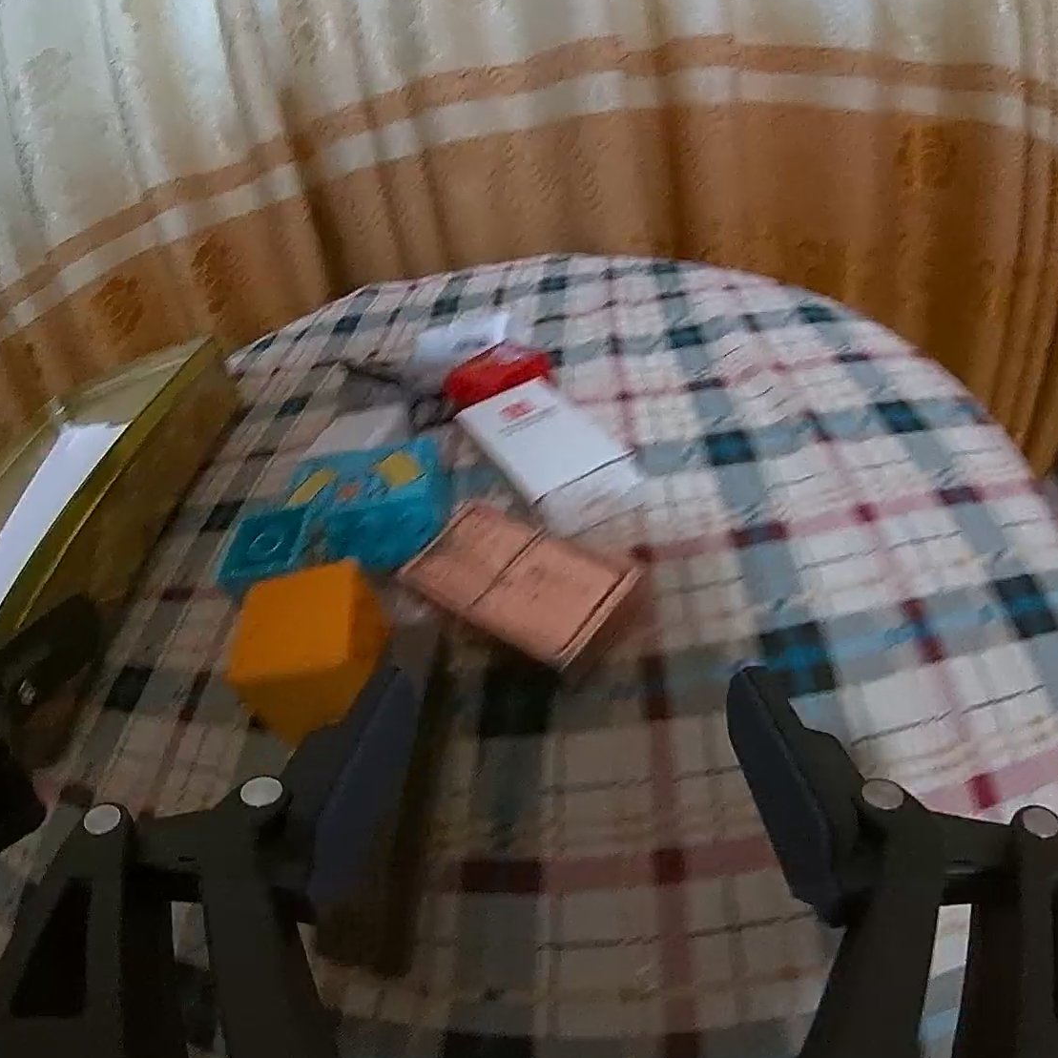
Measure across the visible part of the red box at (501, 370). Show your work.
Physical span ≈ 5.2 cm
Opposite edges: (441, 393), (546, 353)
Apparent span = √((546 - 441)² + (393 - 353)²) = 112 px
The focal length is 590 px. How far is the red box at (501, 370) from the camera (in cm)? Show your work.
Distance from the camera = focal length · physical span / apparent span = 590 · 5.2 / 112 = 27.4 cm
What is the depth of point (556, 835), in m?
0.130
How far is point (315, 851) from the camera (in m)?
0.062
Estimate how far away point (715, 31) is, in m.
0.349
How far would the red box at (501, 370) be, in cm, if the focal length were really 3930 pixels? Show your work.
Distance from the camera = focal length · physical span / apparent span = 3930 · 5.2 / 112 = 182.5 cm
